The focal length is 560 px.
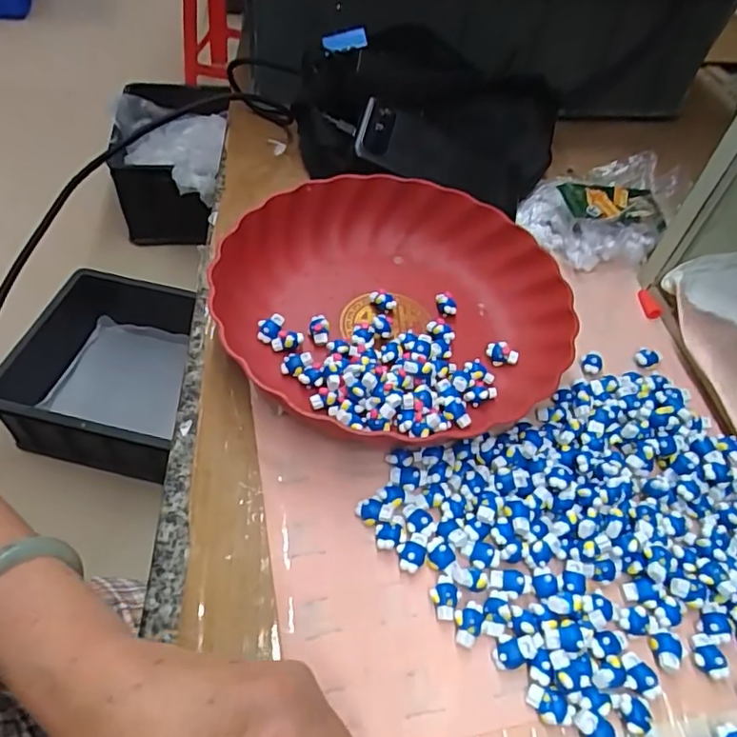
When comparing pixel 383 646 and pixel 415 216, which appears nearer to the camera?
pixel 383 646

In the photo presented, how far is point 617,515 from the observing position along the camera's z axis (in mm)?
329

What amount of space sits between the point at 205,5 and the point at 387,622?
8.402 ft

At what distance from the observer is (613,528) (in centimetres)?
32.2

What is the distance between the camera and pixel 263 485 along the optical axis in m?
0.334

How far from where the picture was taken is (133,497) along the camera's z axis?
3.726 ft

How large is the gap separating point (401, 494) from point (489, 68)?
471 millimetres

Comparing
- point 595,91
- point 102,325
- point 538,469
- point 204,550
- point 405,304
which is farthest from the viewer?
point 102,325

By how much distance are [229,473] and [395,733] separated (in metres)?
0.163

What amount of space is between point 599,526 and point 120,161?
1466 mm

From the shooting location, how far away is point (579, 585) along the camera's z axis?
0.312 m

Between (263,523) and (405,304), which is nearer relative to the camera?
(263,523)

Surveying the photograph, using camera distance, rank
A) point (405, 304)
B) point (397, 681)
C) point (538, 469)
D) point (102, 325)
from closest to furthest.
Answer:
point (397, 681), point (538, 469), point (405, 304), point (102, 325)

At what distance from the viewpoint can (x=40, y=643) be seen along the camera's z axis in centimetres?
22.1

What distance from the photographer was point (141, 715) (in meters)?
0.200

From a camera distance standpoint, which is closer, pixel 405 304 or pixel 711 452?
pixel 711 452

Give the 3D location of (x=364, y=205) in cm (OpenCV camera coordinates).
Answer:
(-0.4, -13.7, 47.1)

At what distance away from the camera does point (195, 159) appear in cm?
146.0

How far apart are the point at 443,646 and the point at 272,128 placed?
1.737 ft

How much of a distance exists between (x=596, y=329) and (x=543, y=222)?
109 mm

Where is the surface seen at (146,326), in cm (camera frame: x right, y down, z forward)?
(-52.7, -10.0, 133.4)

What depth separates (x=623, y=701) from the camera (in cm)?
27.6

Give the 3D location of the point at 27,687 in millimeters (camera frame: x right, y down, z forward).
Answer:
(-130, 121, 214)
